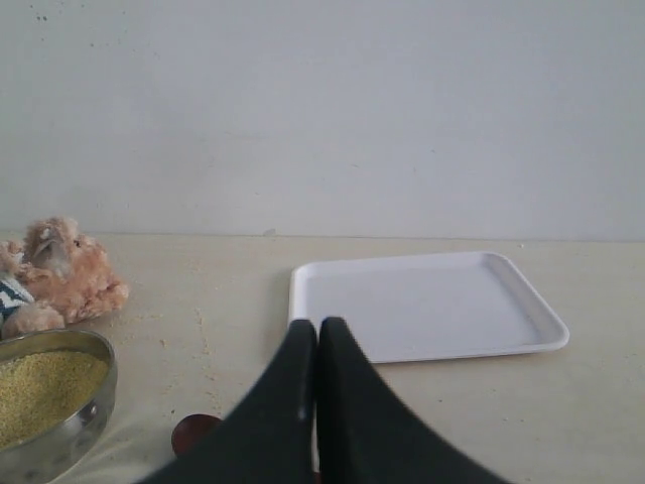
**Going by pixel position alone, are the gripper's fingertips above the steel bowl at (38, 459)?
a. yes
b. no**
a. yes

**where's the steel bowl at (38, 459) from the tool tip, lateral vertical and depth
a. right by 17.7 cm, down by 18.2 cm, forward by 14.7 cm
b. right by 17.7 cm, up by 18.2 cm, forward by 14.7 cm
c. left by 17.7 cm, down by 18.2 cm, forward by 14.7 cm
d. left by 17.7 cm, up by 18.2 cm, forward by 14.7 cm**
c. left by 17.7 cm, down by 18.2 cm, forward by 14.7 cm

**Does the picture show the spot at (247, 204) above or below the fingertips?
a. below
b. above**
b. above

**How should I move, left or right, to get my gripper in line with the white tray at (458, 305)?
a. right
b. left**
a. right

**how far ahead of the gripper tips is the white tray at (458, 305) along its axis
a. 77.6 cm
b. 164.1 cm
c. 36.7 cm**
c. 36.7 cm

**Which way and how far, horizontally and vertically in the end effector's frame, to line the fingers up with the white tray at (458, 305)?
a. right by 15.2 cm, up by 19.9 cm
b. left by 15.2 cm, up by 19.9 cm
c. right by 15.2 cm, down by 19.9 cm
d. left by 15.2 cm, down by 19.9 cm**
c. right by 15.2 cm, down by 19.9 cm

